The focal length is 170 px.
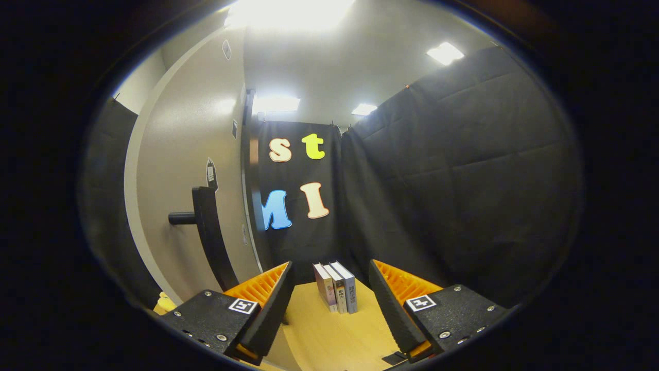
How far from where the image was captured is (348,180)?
3.959 ft

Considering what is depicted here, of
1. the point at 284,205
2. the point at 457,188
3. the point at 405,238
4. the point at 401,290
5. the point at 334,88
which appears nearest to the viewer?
the point at 401,290

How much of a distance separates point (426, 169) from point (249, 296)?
32.36 inches

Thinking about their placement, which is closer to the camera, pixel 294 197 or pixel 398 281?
pixel 398 281

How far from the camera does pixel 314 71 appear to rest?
188.5 centimetres

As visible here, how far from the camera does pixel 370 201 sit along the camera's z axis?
40.00 inches

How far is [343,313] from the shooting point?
0.50m

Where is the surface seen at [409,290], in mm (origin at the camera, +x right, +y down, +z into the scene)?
(50, 75, 86)

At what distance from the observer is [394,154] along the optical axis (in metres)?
0.89

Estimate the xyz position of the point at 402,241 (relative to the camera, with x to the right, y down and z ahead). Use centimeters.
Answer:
(36.2, 30.0, 81.2)

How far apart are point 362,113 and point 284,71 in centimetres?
203.2

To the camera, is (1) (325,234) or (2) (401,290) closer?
(2) (401,290)

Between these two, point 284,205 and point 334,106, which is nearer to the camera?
point 284,205

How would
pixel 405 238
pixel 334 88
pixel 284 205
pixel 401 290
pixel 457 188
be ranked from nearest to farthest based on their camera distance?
1. pixel 401 290
2. pixel 457 188
3. pixel 405 238
4. pixel 284 205
5. pixel 334 88

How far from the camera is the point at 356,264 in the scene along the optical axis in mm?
1038

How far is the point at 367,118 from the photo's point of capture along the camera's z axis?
1097 millimetres

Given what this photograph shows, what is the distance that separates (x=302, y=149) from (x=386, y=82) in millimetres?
2278

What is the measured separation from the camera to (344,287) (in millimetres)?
476

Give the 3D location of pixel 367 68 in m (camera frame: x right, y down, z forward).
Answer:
(0.509, -2.141, 1.846)

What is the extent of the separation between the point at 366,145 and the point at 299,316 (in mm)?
1186

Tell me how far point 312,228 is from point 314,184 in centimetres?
36.2

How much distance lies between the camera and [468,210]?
0.51 meters

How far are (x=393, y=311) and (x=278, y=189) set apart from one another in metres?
1.14
